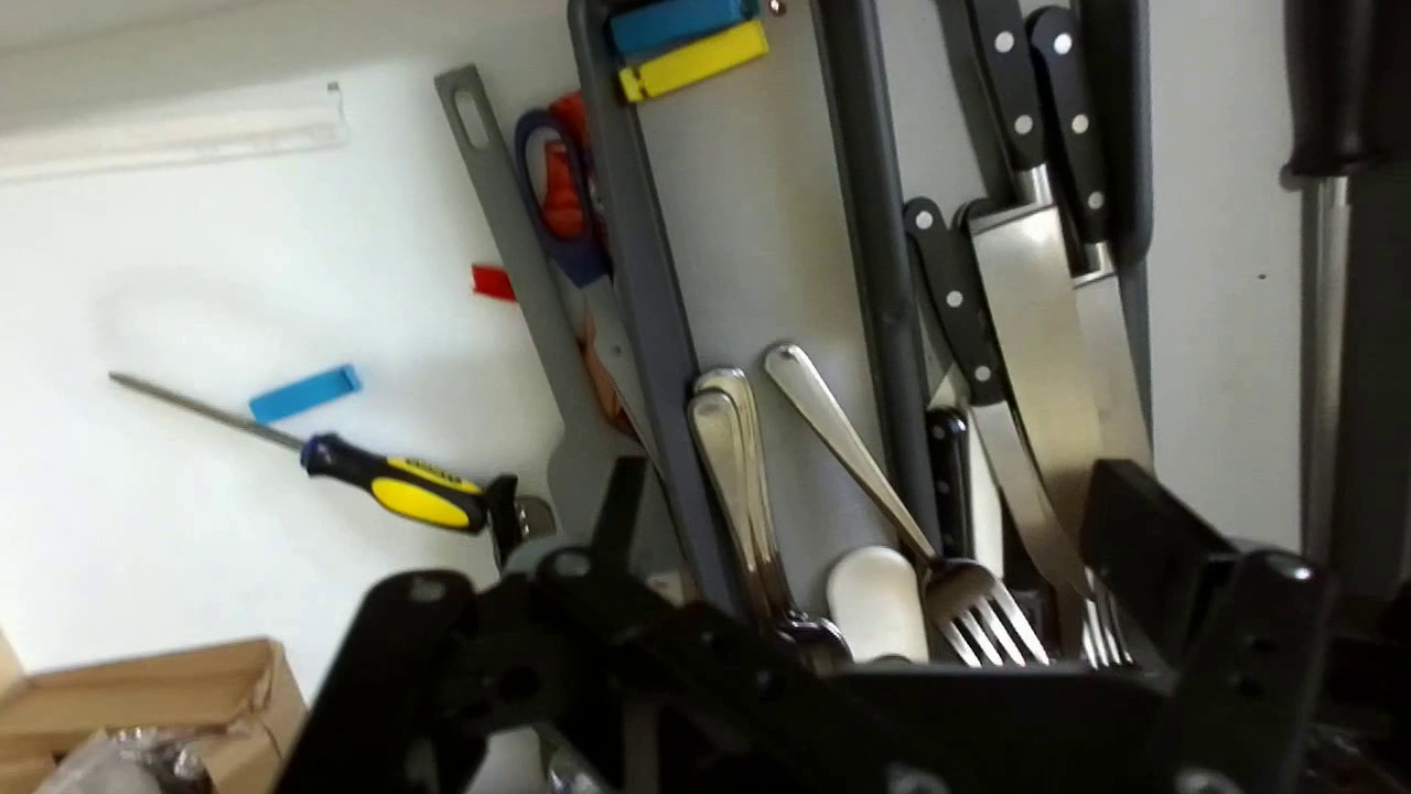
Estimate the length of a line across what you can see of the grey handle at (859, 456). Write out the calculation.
Physical size ≈ 13.8 cm
Edges: (773, 346), (936, 553)
Apparent size = sqrt((936 - 773)^2 + (553 - 346)^2) = 263 px
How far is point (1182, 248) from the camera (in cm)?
37.9
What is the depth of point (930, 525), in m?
0.412
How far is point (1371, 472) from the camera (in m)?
0.396
